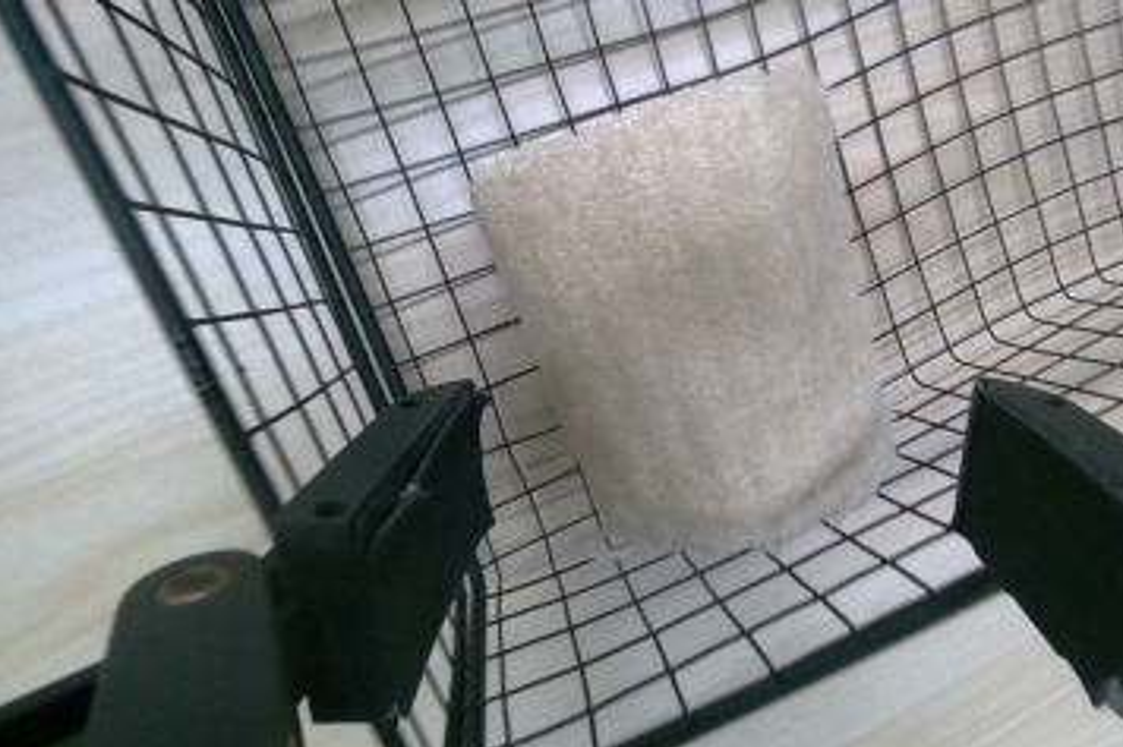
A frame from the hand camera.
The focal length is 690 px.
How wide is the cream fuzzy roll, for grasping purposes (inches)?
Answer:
2.1
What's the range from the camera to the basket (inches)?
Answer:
7.5
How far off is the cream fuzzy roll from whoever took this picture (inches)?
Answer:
4.0
